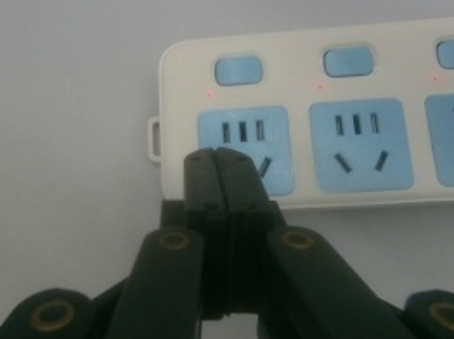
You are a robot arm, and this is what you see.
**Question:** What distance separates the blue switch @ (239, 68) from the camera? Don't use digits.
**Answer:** six inches

